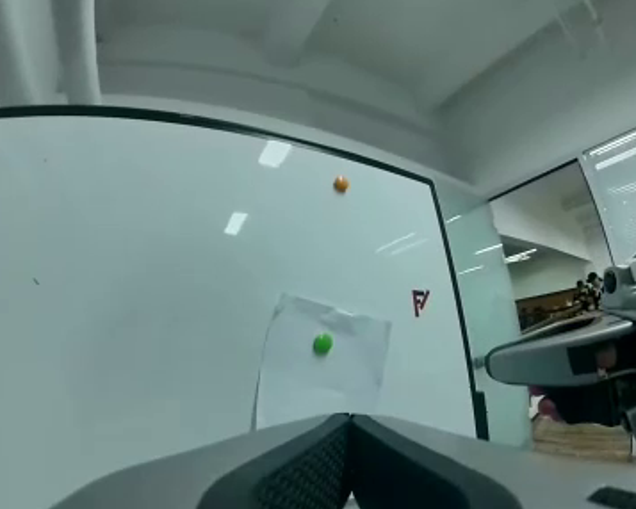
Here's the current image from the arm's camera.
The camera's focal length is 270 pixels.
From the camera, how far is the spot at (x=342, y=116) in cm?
193.0 cm

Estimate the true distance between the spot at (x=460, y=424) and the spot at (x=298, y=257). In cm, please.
52.8 cm

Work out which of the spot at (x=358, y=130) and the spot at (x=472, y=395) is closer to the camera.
the spot at (x=472, y=395)

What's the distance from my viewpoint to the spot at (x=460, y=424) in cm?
49.0 cm

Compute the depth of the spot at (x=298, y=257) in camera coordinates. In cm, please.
43.3 cm

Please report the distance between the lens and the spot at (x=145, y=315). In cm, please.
30.2 cm

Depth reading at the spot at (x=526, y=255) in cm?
223.5 cm

